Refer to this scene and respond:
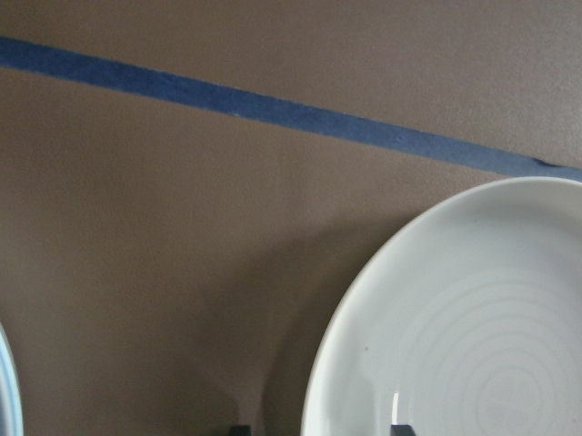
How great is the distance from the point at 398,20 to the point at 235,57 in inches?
2.58

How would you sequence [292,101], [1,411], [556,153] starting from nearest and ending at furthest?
[1,411] < [292,101] < [556,153]

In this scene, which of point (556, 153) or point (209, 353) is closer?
point (209, 353)

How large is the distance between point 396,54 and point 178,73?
3.22 inches

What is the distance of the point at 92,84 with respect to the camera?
0.457ft

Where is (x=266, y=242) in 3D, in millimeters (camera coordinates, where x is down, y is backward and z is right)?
(6, -153, -9)

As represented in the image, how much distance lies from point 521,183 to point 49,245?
16.4 centimetres

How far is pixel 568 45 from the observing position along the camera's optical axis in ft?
0.595

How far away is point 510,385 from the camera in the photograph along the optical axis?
172mm

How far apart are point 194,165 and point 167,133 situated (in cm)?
1.4

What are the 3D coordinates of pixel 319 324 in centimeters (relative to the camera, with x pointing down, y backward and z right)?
(3.7, -15.8, 1.1)

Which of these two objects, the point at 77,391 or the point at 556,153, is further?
the point at 556,153

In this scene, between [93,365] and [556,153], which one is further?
[556,153]

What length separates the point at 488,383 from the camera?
17.0 centimetres

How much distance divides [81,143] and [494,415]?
0.184 m

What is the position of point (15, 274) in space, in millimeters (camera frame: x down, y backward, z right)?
(16, -135, -87)

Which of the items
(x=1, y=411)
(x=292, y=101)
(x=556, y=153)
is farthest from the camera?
(x=556, y=153)

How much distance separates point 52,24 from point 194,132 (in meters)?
0.053

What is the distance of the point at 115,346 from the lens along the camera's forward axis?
14.2 cm

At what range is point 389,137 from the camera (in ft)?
0.536

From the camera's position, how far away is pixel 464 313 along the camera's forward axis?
16.7 cm

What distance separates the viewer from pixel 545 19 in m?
0.178

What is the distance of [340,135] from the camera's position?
159 mm
